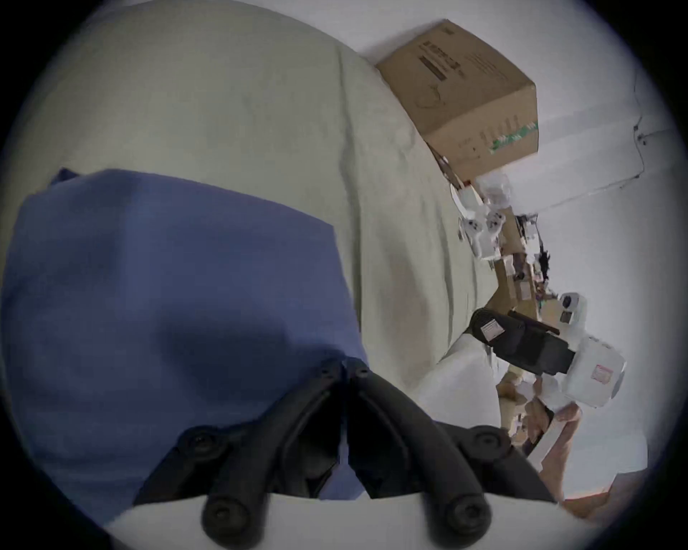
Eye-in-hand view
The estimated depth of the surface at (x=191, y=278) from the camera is 3.4 inches.
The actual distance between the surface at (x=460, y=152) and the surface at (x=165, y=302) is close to 38.0 inches.
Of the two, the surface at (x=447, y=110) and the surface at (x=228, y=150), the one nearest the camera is the surface at (x=228, y=150).
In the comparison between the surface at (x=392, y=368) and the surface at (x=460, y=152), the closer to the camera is the surface at (x=392, y=368).
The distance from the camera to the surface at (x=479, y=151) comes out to 25.1 inches.
